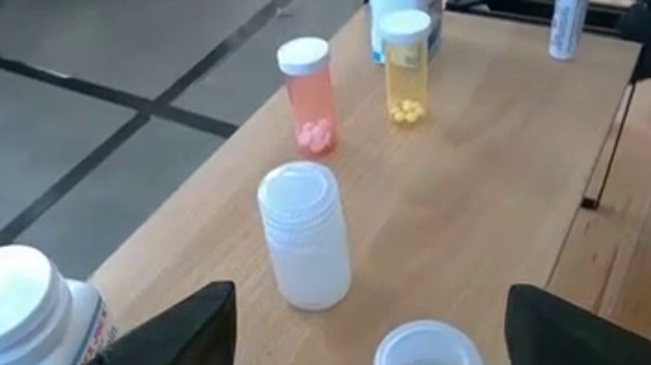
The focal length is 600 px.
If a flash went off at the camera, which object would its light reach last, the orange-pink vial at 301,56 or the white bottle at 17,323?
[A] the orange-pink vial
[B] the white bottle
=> [A]
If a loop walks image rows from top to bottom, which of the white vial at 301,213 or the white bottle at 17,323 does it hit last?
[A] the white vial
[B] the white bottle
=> [B]
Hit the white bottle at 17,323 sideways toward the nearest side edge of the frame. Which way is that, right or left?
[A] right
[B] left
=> [B]
